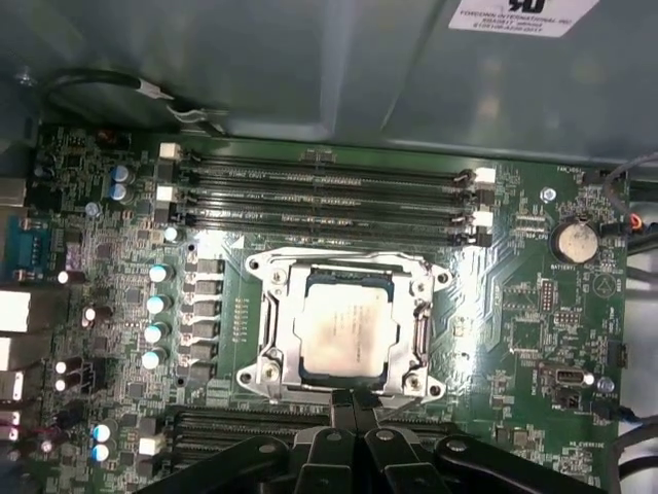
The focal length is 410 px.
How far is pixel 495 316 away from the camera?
0.673 feet

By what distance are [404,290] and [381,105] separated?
0.284 feet

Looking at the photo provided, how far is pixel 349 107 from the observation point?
164 millimetres

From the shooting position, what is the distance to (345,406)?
5.61 inches

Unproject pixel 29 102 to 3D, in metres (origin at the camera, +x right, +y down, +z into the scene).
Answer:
(-0.118, -0.059, 0.160)

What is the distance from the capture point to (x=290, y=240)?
20.3cm

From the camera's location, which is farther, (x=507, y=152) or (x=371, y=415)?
(x=507, y=152)

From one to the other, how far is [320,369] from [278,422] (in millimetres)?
34

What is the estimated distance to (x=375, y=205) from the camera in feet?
0.668

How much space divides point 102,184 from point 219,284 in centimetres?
7.7

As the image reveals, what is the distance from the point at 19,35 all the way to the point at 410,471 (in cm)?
16.8

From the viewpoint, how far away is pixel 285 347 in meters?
0.195

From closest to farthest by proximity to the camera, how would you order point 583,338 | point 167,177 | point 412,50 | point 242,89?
1. point 412,50
2. point 242,89
3. point 167,177
4. point 583,338

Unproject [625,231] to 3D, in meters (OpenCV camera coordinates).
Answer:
(0.144, -0.010, 0.194)

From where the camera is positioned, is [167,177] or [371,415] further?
[167,177]

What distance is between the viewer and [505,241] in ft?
0.678

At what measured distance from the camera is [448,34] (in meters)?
0.109

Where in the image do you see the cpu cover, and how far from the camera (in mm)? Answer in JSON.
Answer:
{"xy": [416, 331], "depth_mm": 198}
